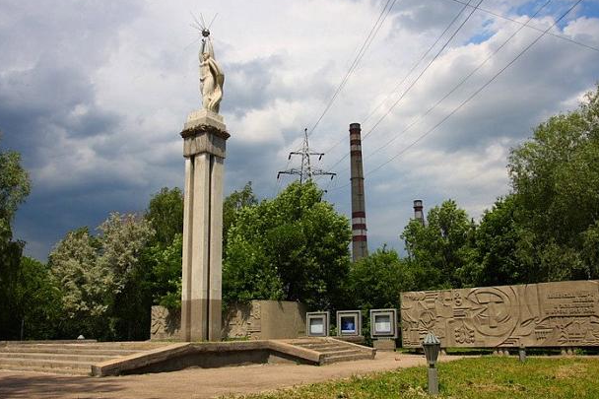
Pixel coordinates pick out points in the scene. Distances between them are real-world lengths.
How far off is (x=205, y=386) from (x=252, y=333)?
46.5ft

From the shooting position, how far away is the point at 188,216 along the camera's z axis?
731 inches

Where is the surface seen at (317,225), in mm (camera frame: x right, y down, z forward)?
(1033, 1456, 29197)

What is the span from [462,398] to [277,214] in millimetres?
22485

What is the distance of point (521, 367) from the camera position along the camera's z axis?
13133 millimetres

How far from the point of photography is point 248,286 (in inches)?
1058

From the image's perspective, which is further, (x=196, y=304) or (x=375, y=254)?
(x=375, y=254)

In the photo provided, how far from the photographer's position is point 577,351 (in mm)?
18171

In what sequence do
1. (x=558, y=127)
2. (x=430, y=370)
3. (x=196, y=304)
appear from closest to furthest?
(x=430, y=370)
(x=196, y=304)
(x=558, y=127)

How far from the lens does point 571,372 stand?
39.0 ft

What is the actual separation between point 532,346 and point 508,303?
1692 millimetres

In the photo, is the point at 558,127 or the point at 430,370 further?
the point at 558,127

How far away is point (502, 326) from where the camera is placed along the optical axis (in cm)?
1958

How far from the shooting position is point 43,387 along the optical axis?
33.2ft

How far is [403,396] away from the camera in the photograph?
8.73m

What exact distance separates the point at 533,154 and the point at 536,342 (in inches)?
366

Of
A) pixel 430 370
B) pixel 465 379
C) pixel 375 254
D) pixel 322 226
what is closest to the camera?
pixel 430 370

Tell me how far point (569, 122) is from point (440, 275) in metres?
13.0

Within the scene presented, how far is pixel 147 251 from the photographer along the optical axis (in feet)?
111

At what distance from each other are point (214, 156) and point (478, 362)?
37.1 feet

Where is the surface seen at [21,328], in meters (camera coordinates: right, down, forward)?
(-17.76, 8.24, 33.12)

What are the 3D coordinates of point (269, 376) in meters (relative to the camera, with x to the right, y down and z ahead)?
(-0.74, 4.39, 12.76)

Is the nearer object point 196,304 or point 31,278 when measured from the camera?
point 196,304
